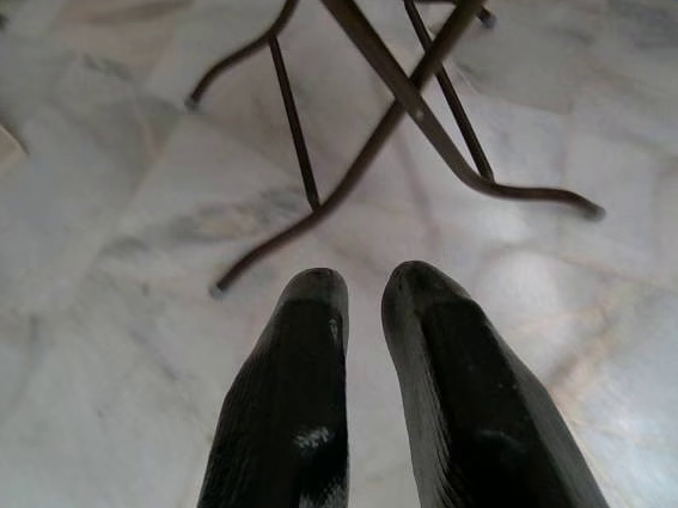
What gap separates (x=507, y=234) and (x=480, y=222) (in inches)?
1.89

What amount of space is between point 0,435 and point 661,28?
1.40 m

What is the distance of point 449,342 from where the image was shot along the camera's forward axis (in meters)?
0.07

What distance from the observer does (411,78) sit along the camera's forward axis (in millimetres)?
497

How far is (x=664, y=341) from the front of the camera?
2.331 ft

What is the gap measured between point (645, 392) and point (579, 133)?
1.493ft

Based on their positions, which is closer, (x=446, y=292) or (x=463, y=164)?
(x=446, y=292)

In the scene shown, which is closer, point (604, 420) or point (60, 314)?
point (604, 420)

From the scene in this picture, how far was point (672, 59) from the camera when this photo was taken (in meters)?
0.92

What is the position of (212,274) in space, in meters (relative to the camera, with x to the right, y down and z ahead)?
(-0.215, 0.035, 0.819)

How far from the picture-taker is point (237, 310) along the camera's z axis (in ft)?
2.59

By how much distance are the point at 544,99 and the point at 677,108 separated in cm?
23.3

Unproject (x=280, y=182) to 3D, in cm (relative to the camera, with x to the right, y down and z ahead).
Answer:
(-10.6, -12.9, 87.5)

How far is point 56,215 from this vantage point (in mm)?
885

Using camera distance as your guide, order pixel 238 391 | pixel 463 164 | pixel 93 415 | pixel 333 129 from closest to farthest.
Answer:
pixel 238 391 < pixel 463 164 < pixel 93 415 < pixel 333 129

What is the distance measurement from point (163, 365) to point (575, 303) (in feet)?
2.13

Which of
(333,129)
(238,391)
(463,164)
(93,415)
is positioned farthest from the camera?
(333,129)

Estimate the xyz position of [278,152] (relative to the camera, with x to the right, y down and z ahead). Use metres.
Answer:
(-0.114, -0.188, 0.900)

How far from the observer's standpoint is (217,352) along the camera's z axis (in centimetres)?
76.2

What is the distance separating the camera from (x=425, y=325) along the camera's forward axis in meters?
0.07

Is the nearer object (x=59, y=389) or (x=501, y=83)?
(x=59, y=389)

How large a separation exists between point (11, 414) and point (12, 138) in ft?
1.74

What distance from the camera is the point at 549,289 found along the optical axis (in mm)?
755
